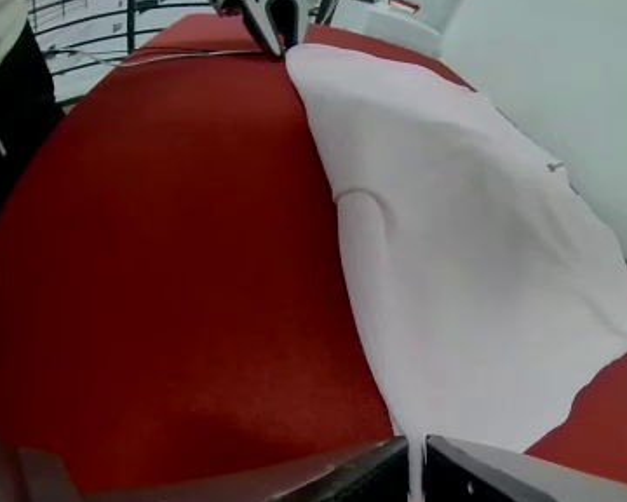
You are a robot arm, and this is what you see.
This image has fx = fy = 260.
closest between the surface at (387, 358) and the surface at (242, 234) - The surface at (387, 358).
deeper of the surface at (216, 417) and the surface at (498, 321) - The surface at (498, 321).
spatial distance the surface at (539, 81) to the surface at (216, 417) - 32.1 inches.
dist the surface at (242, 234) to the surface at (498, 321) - 6.1 inches.
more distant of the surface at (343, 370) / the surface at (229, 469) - The surface at (343, 370).
